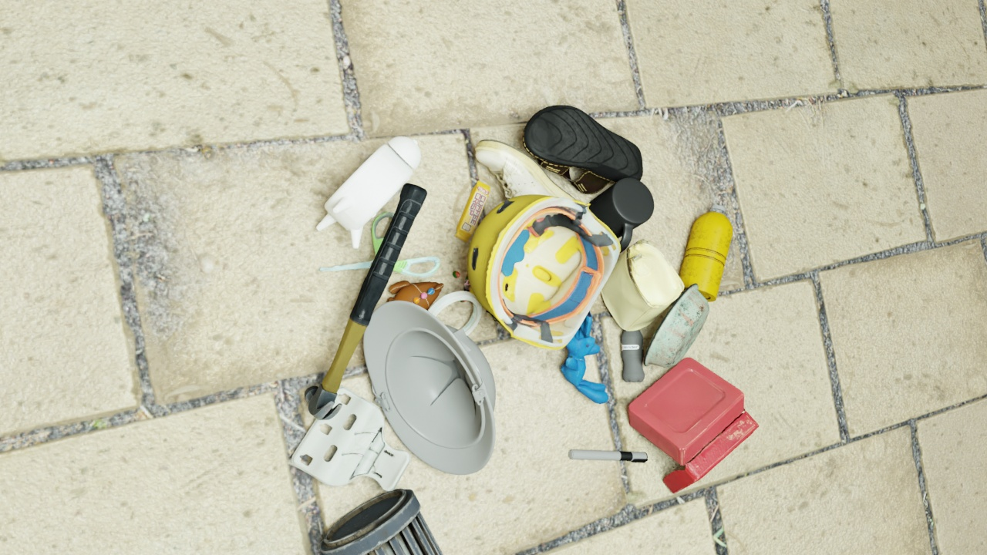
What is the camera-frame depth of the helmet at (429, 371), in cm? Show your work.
Edges: (452, 293), (452, 474)
Real span across the line of sight ≈ 25.6 cm
Apparent span = 474 − 293 = 181 px
Focal length ≈ 710 px
Depth = focal length × real span ÷ apparent span = 710 × 25.6 ÷ 181 = 100.4 cm
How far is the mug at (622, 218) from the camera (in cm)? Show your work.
Edges: (591, 200), (627, 247)
Real span across the line of sight ≈ 9.5 cm
Apparent span = √((627 − 591)² + (247 − 200)²) = 59 px
Depth = focal length × real span ÷ apparent span = 710 × 9.5 ÷ 59 = 114.3 cm
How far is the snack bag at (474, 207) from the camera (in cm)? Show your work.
Edges: (484, 182), (461, 240)
Real span across the line of sight ≈ 9.6 cm
Apparent span = √((484 − 461)² + (240 − 182)²) = 62 px
Depth = focal length × real span ÷ apparent span = 710 × 9.6 ÷ 62 = 109.9 cm
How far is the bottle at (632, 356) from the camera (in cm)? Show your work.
Edges: (631, 331), (633, 382)
Real span across the line of sight ≈ 8.4 cm
Apparent span = √((633 − 631)² + (382 − 331)²) = 51 px
Depth = focal length × real span ÷ apparent span = 710 × 8.4 ÷ 51 = 116.9 cm
